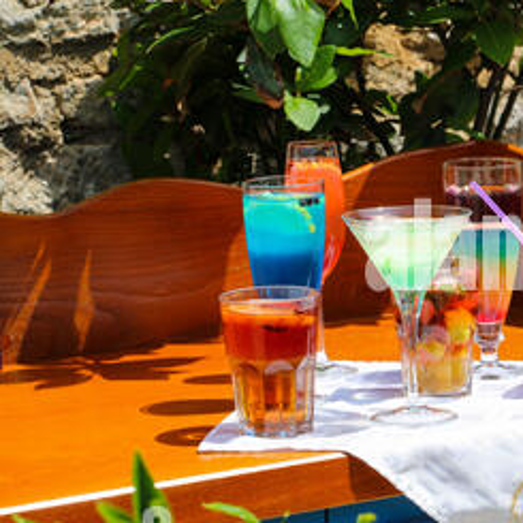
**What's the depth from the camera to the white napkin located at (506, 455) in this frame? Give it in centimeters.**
147.1 centimeters

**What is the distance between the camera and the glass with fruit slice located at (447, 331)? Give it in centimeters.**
155.4 centimeters

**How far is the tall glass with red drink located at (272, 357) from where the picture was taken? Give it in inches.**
56.7 inches

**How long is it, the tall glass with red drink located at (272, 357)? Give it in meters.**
0.116 meters

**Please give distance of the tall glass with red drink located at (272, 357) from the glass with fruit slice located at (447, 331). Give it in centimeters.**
17.5 centimeters

